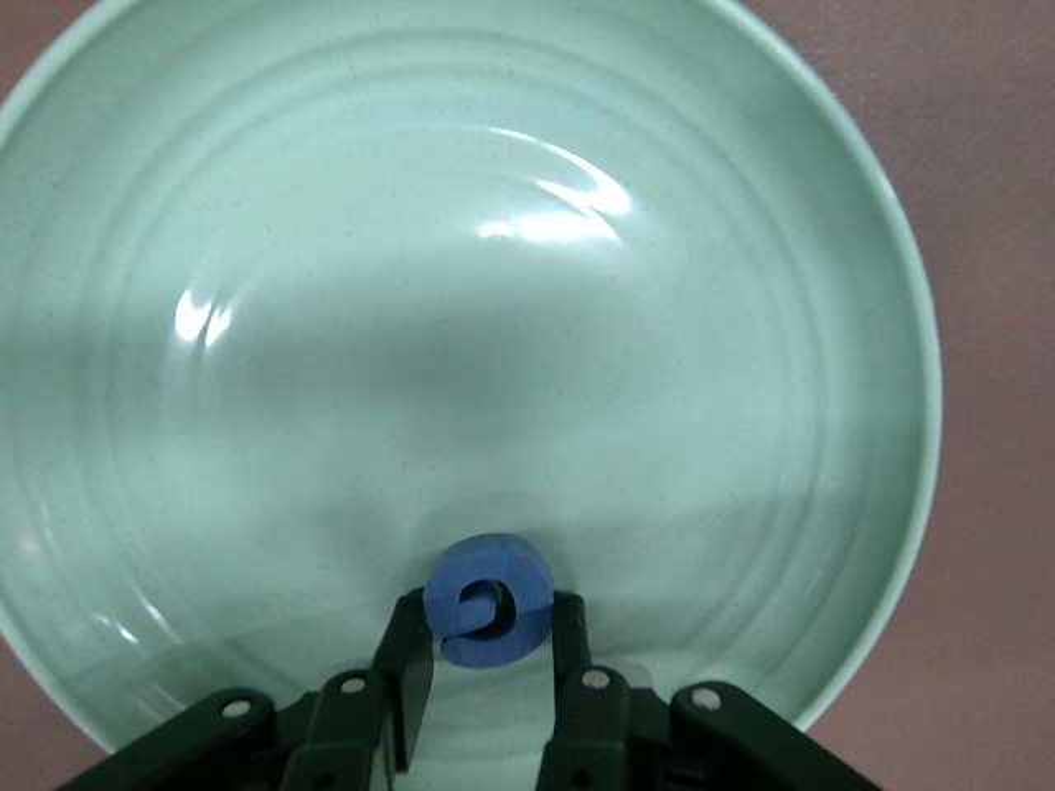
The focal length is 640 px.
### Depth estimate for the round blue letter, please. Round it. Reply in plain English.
From where the picture was taken, the round blue letter is about 15cm away.

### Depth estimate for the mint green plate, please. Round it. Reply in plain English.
From where the picture was taken, the mint green plate is about 14cm away.

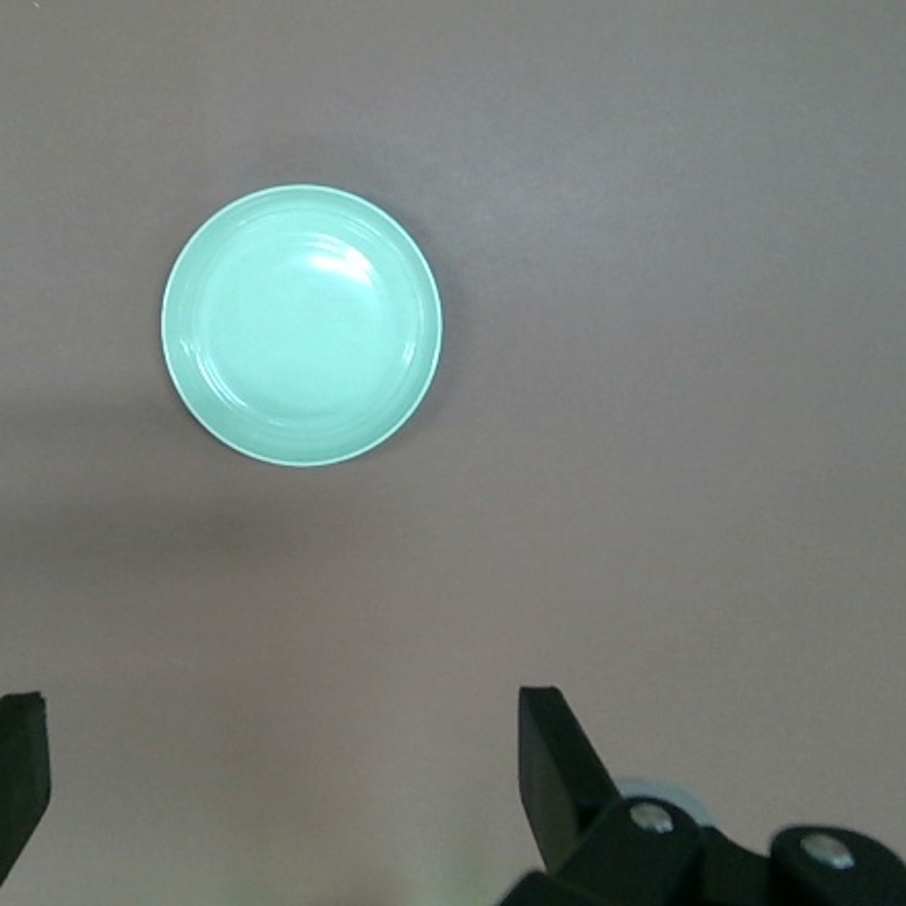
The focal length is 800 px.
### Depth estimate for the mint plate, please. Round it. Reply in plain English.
From where the picture was taken, the mint plate is about 59cm away.

